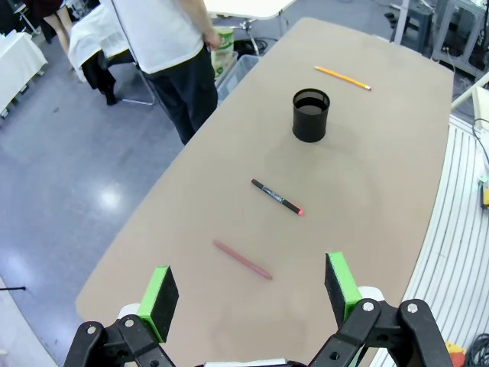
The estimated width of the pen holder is 7.4 centimeters.
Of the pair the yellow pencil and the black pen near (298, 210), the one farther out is the yellow pencil.
